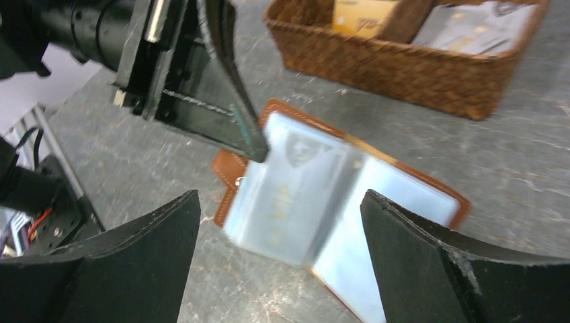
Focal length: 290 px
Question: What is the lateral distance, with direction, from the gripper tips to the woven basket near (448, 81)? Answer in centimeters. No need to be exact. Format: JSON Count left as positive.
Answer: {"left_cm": -15}

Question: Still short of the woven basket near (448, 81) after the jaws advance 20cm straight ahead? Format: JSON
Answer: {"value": false}

